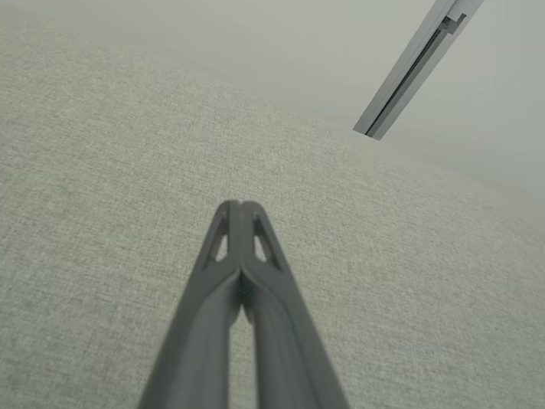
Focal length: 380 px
### Estimate how far from the lens point (368, 335) is.
Its depth is about 21.0 cm.

### Of the two, point (274, 316) and point (66, 322), which one is farther back?
Probably point (66, 322).

### camera to point (188, 335) distance pls
Roughly 6.4 cm from the viewpoint.

### Is point (481, 187) less than 19 cm away from where the picture was taken?
No

### Depth to point (141, 192), please.
Its depth is about 21.7 cm.

### Is point (524, 102) less than 96 cm out from the lens?
Yes

### Compute the norm of the vector from point (274, 316) to point (524, 102).
Somewhere around 82.2 cm.

